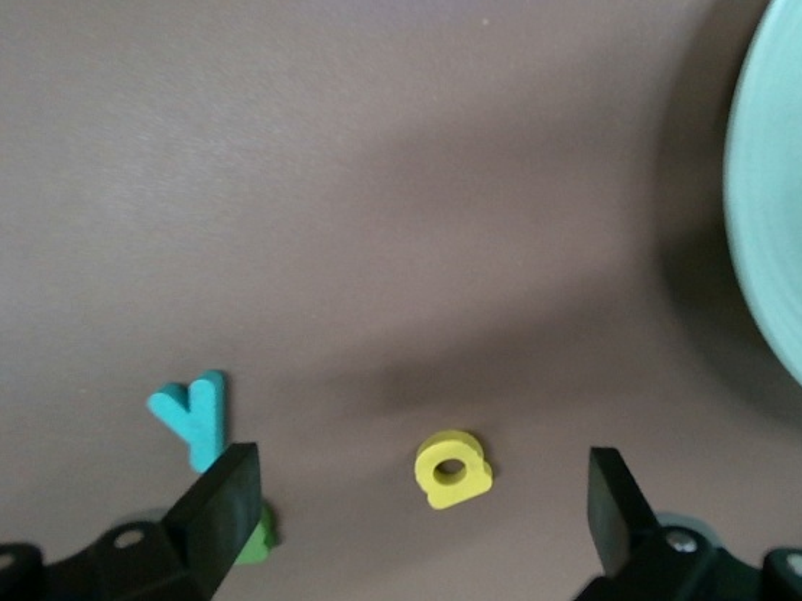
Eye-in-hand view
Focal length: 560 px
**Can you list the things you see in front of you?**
Blue letter, yellow letter, green piece, pale turquoise round object, black gripper fingers

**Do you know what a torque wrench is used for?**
It is used to tighten a bolt or nut to a specific torque.

**How far must I translate sideways so my jaws align with the yellow rounded letter seen at (453, 467)? In centimeters, please. Positive means right.**
0.6

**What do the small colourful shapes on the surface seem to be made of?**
They look like they are made of foam or plastic.

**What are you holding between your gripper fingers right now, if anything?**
Nothing, the gripper is open

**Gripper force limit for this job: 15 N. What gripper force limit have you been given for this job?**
The gripper force limit is 15 N.

